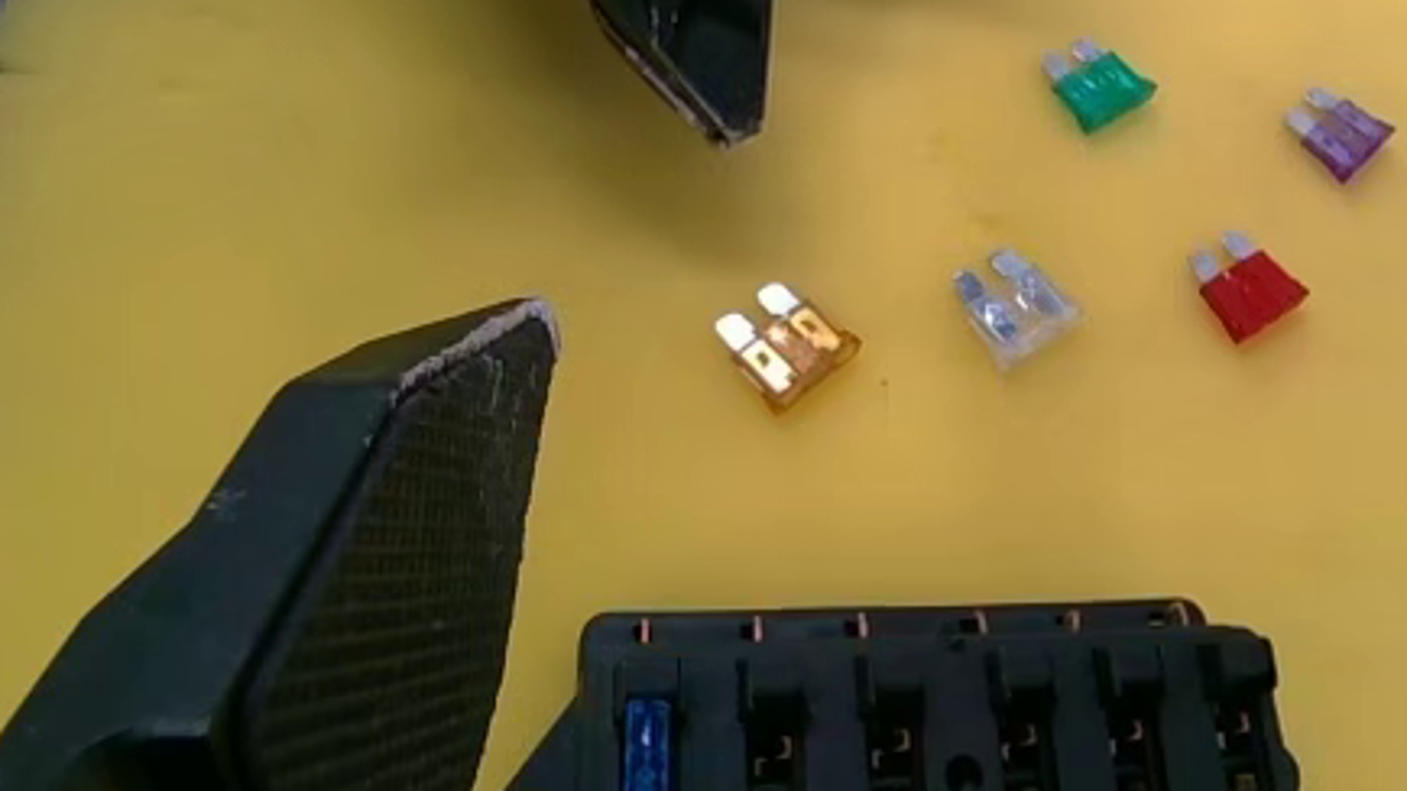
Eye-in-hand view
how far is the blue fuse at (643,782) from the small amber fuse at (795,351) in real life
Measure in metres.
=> 0.076 m
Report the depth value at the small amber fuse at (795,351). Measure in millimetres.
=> 207 mm
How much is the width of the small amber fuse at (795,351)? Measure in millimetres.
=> 17 mm
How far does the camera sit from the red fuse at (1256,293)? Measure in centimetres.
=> 23.6 cm
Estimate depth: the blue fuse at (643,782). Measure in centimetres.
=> 14.7 cm
